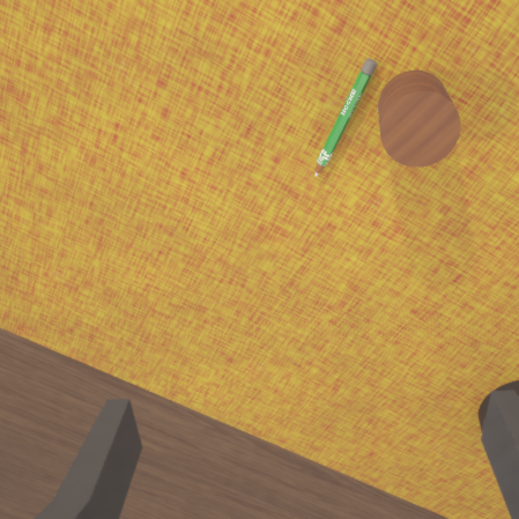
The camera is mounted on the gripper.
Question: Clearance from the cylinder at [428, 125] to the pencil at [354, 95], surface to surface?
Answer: Approximately 1.1 centimetres

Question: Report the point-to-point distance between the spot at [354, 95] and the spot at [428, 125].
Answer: Approximately 6.0 centimetres

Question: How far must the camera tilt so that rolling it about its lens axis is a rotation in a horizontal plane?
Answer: Approximately 35 degrees

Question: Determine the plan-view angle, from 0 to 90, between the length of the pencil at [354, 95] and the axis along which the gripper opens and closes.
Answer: Approximately 65 degrees

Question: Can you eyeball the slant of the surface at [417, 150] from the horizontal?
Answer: Approximately 0 degrees

